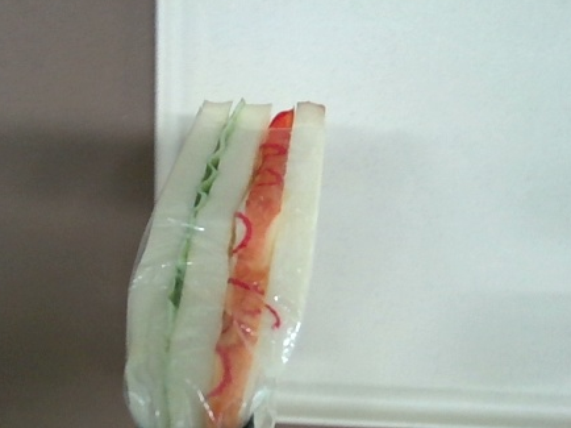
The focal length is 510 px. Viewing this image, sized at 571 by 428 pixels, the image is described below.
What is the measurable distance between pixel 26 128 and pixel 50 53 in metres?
0.040

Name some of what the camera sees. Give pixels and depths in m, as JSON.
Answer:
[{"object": "tray", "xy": [480, 174], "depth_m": 0.264}]

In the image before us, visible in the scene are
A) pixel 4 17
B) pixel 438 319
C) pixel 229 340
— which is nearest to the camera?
pixel 229 340

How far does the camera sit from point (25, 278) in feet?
0.898

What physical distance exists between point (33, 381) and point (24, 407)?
1.9cm

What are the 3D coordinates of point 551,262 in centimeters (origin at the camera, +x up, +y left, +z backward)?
(-2.6, -14.3, -27.5)

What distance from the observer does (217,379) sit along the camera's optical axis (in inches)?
4.80

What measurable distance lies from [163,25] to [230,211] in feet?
0.438

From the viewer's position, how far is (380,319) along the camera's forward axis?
0.280 meters

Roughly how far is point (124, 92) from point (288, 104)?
82mm

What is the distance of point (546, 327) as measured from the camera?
28.3cm

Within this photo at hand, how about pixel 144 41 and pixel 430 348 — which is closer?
pixel 144 41

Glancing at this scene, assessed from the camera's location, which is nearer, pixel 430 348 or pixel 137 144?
pixel 137 144

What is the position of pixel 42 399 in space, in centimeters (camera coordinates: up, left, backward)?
(-10.8, 14.2, -28.9)

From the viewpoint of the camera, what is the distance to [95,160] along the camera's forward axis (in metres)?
0.261

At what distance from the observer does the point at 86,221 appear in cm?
26.8

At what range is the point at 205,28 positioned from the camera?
24.7cm

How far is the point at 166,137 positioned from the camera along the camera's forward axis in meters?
0.257
